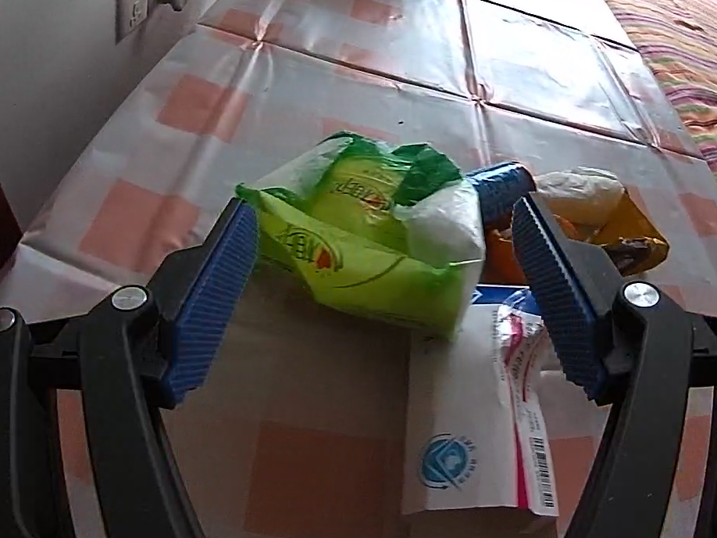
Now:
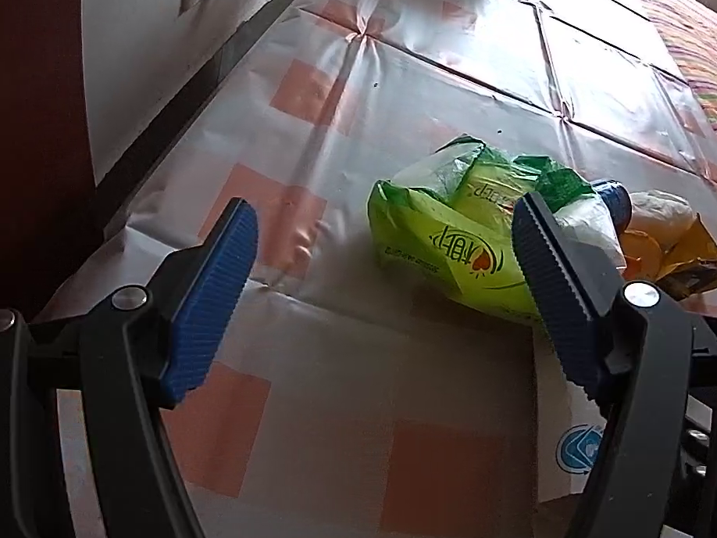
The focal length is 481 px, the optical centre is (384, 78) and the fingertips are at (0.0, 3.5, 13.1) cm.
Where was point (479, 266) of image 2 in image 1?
[322, 264]
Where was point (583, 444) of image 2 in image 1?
[443, 455]
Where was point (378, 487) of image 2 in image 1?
[241, 488]
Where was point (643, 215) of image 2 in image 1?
[560, 196]
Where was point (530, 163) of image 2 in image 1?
[409, 152]
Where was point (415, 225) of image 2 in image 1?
[265, 226]
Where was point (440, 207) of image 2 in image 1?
[283, 206]
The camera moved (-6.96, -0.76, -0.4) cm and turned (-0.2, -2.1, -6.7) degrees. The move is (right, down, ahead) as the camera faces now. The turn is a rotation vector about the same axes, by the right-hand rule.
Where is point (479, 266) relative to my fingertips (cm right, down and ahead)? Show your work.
In image 1: (322, 264)
Lens distortion: too large to triangulate
Estimated depth ~ 19.8 cm
Right of the camera ~ 4.2 cm
Down from the camera ~ 8.3 cm
From the fingertips = (right, down, depth) - fingertips = (4.2, 8.3, 19.8) - (0.0, 3.5, 13.1) = (4.2, 4.8, 6.7) cm
Would the fingertips close on that exact spot? no
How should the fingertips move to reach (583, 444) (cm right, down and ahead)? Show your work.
In image 1: (443, 455)
Lens distortion: too large to triangulate
Estimated depth ~ 14.0 cm
Right of the camera ~ 8.0 cm
Down from the camera ~ 14.8 cm
From the fingertips = (right, down, depth) - fingertips = (8.0, 14.8, 14.0) - (0.0, 3.5, 13.1) = (8.0, 11.3, 0.9) cm
Would the fingertips close on that exact spot? no
